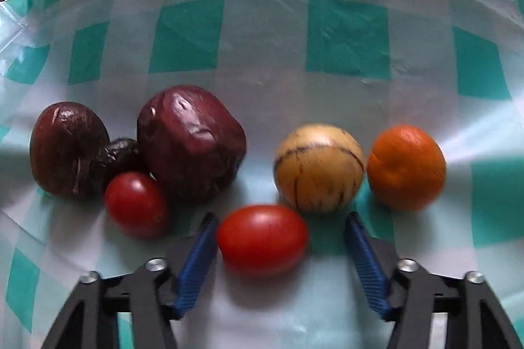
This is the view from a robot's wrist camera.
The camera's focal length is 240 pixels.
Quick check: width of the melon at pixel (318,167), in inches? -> Somewhere near 1.7 in.
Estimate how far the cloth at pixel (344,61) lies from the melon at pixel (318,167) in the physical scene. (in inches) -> Roughly 3.1 in in a straight line.
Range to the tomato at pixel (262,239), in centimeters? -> 9.3 cm, roughly.
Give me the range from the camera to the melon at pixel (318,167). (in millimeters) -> Roughly 103 mm from the viewpoint.
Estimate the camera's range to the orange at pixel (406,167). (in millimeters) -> 104 mm.
